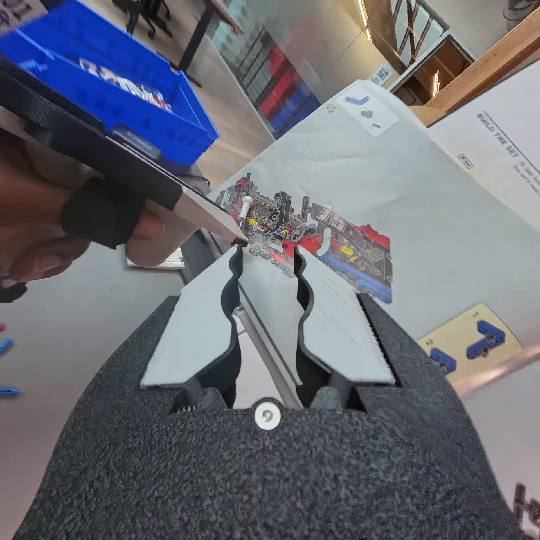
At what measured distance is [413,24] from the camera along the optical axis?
3030mm

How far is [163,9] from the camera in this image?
10.625 feet

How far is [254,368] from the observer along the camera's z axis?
1.177 feet

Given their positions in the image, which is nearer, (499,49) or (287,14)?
(499,49)

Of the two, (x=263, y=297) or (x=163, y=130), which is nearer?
(x=263, y=297)

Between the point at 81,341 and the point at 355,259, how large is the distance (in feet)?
0.920

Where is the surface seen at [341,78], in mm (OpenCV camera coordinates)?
(1097, -2942, 3487)

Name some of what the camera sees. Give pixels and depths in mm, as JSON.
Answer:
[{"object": "blue bin", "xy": [122, 96], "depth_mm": 344}]

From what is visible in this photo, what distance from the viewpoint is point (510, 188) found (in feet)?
0.551

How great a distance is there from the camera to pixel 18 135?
9.5 cm

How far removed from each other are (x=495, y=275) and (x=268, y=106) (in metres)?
5.226

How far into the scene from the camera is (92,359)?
23.4 cm

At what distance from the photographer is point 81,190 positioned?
0.111 m

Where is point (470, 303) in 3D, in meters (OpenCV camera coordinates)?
(0.128, 0.021, 0.145)

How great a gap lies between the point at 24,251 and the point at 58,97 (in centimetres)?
8.0

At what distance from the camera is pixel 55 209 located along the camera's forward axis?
0.111m

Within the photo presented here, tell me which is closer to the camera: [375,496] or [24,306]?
[375,496]

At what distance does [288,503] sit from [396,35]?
4857 mm
